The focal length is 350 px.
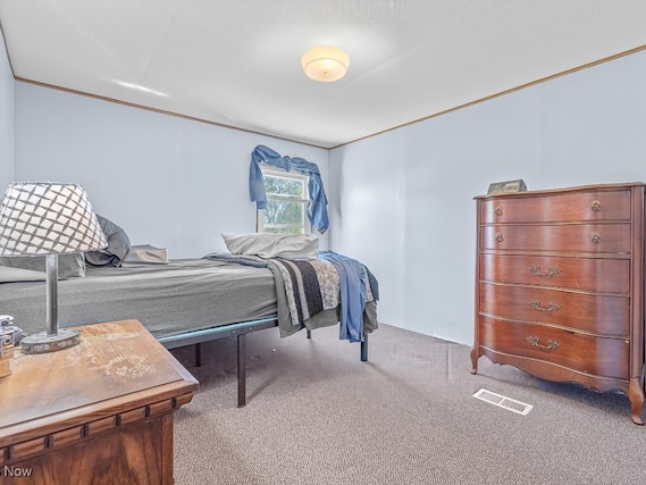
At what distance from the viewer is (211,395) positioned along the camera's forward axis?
7.21 feet

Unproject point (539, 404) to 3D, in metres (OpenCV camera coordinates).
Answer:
(1.29, 0.97, 2.03)

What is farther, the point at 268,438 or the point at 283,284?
the point at 283,284

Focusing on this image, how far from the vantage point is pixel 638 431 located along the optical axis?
175cm

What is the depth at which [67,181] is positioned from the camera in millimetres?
2967

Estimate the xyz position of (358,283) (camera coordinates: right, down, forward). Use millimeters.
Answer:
(266, 306, 2593)

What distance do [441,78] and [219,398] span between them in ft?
9.00

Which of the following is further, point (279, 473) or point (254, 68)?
point (254, 68)

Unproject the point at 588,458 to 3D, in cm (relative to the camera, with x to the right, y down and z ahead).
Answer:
(121, 98, 155)

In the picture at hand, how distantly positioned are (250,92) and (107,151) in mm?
1390

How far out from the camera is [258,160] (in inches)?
157

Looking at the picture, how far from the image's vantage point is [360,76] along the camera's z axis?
2.61 meters

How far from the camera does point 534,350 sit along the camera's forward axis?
2.18 m

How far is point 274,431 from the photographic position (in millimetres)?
1794

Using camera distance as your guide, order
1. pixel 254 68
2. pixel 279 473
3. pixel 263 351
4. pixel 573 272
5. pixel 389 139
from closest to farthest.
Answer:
1. pixel 279 473
2. pixel 573 272
3. pixel 254 68
4. pixel 263 351
5. pixel 389 139

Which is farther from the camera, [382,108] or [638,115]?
[382,108]

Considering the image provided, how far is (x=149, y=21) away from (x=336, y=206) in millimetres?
3025

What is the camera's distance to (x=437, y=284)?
341cm

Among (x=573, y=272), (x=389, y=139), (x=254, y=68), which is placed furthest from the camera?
(x=389, y=139)

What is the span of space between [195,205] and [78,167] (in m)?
1.01

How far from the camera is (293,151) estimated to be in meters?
4.37

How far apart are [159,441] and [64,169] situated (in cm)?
304

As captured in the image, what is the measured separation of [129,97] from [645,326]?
13.9ft
